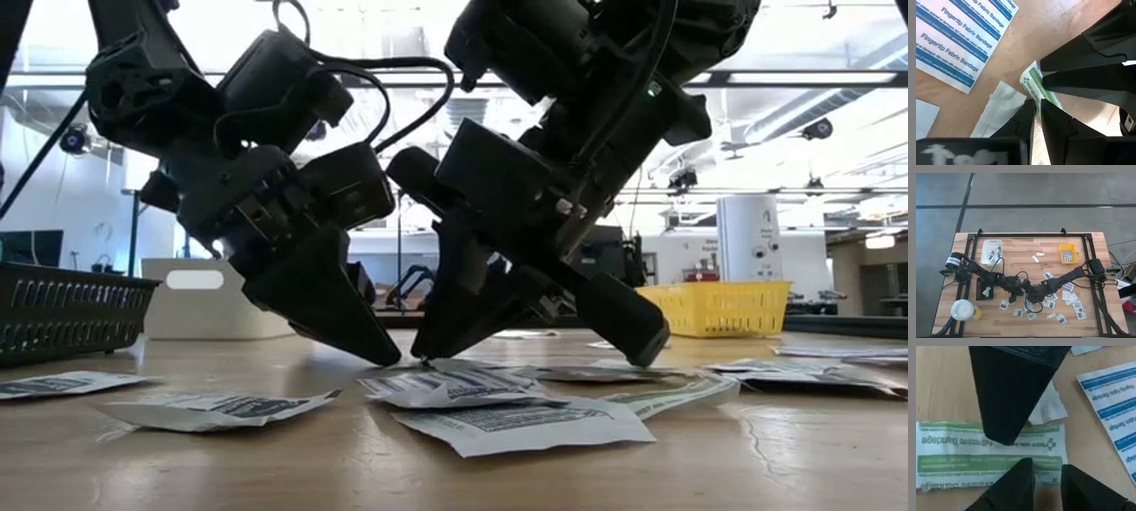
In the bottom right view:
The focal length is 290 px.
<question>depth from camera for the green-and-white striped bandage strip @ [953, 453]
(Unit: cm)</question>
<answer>Roughly 10.2cm</answer>
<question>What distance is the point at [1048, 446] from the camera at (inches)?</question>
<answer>Roughly 4.6in</answer>
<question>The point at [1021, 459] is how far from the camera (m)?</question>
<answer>Roughly 0.109m</answer>
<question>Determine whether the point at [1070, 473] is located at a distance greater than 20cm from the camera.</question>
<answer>Nope</answer>
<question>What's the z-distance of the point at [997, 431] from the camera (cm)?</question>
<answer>Roughly 10.1cm</answer>
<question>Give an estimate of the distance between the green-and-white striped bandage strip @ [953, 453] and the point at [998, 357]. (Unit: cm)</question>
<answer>Roughly 4.1cm</answer>
